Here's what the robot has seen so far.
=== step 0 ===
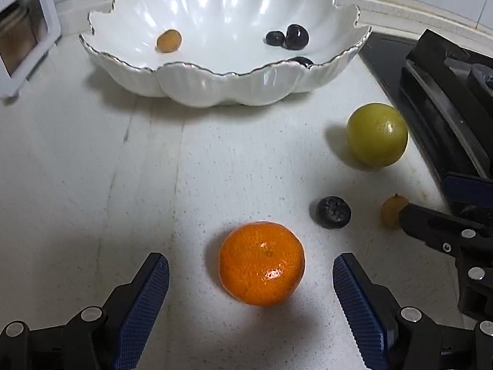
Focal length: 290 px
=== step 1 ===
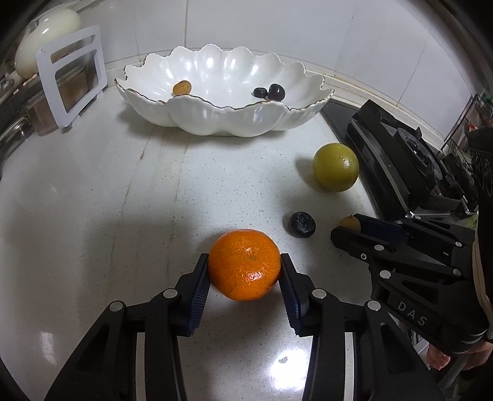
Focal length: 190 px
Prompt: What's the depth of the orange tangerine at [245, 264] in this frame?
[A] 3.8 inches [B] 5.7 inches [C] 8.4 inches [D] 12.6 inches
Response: [A] 3.8 inches

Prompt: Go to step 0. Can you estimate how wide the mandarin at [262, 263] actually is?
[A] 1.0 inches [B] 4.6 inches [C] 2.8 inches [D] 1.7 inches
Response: [D] 1.7 inches

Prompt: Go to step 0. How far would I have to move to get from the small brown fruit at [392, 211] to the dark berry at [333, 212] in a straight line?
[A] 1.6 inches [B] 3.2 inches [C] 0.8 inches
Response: [A] 1.6 inches

